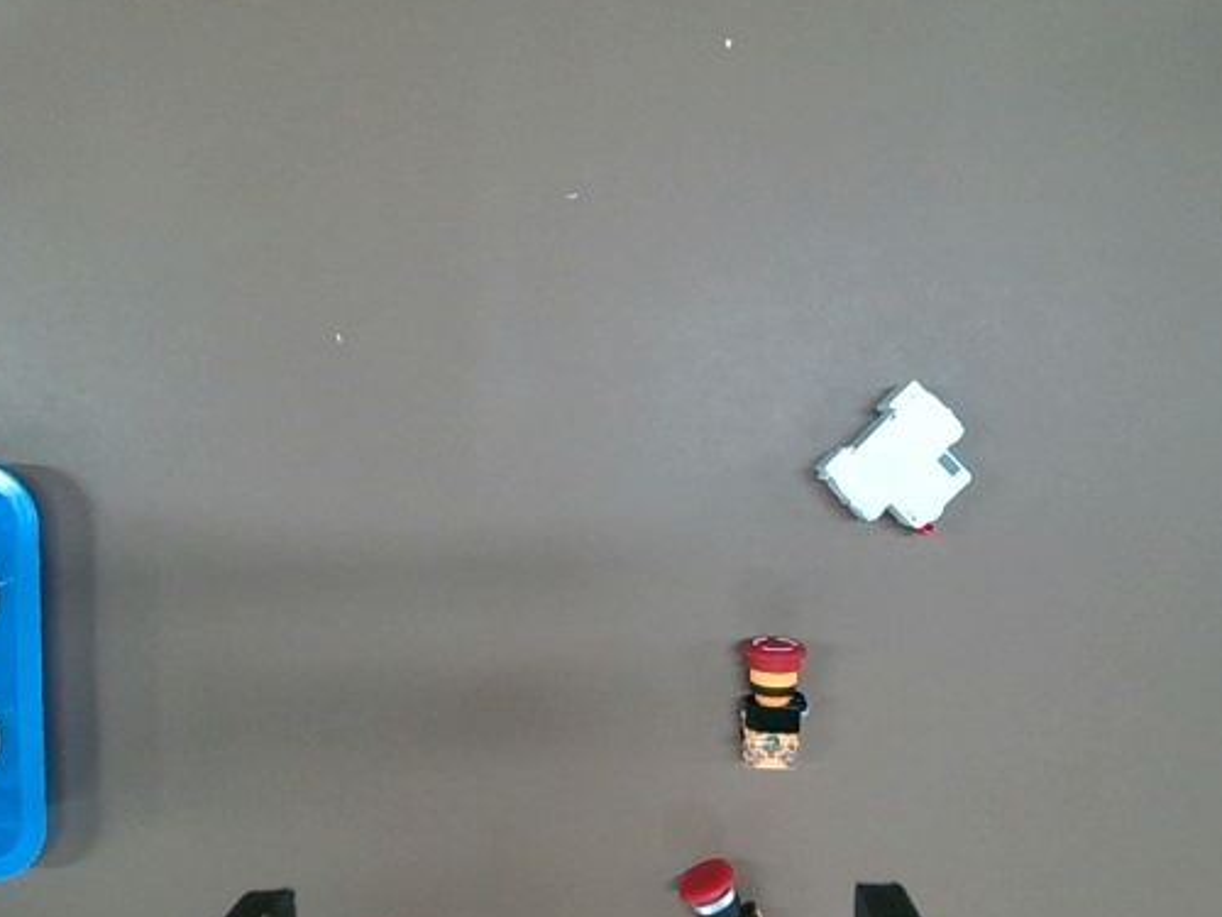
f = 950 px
Question: width of the white plastic block at (x=895, y=470)? Answer in a sentence.
Answer: The white plastic block at (x=895, y=470) measures 7.9 centimetres across.

